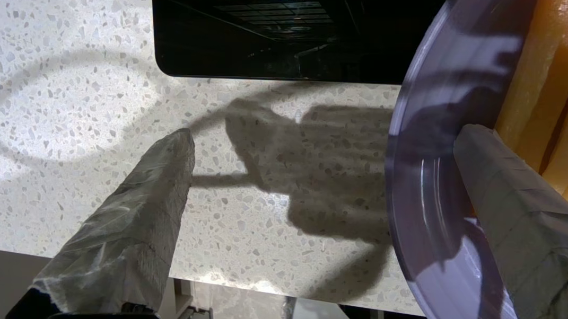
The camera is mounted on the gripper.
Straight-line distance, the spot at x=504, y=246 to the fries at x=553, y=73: 6.0 centimetres.
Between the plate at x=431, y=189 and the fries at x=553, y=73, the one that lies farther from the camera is the plate.
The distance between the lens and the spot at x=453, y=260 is 12.9 centimetres.
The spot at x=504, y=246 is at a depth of 8.6 centimetres.
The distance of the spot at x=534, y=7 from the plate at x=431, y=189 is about 6.7 centimetres.
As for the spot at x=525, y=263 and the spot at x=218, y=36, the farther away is the spot at x=218, y=36.
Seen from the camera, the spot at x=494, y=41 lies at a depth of 11.1 centimetres.
